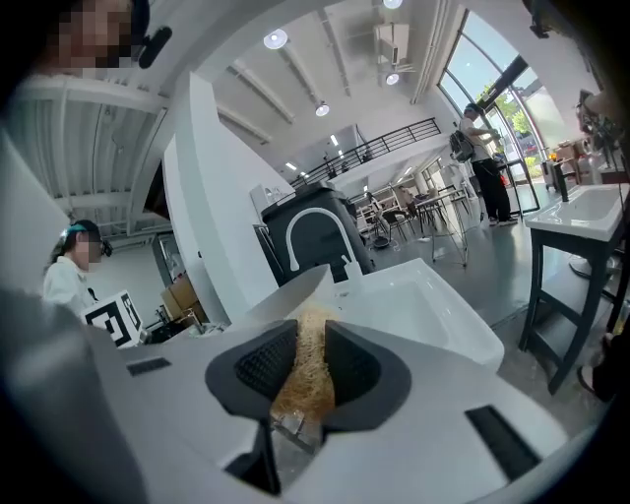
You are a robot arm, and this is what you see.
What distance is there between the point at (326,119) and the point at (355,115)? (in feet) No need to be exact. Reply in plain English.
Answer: That's roughly 4 feet.
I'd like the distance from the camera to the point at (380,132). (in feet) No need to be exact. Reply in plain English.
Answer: About 15 feet from the camera.
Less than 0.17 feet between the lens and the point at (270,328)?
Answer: No
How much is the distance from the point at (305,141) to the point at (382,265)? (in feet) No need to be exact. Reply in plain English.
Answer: 18 feet
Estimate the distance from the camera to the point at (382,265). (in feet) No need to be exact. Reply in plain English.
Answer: It's about 7 feet away.
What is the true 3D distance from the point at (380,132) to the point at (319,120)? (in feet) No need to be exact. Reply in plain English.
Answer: Around 8 feet.
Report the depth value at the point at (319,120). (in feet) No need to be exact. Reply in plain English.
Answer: It's 14 feet away.
